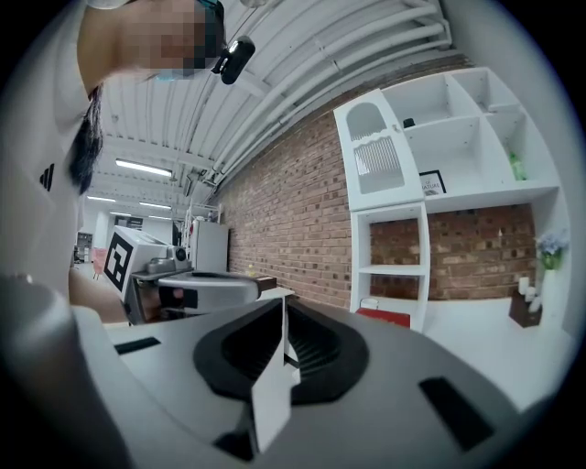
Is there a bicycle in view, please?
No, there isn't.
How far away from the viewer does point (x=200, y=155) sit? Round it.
around 7 ft
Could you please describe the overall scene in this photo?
This is a wide, fisheye view of an indoor room with a white ceiling crossed by pipes and lit by long lights. A white shelving unit with a few decorative items stands on the right, and a person in a white top is partly visible on the left. Parts of a grey and black gripper fill the foreground.
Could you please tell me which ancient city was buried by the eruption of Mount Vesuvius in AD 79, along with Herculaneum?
Pompeii was buried by that eruption along with Herculaneum.
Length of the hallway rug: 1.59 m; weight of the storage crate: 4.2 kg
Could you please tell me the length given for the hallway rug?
1.59 m
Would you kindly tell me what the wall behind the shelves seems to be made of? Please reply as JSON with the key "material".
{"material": "brick"}
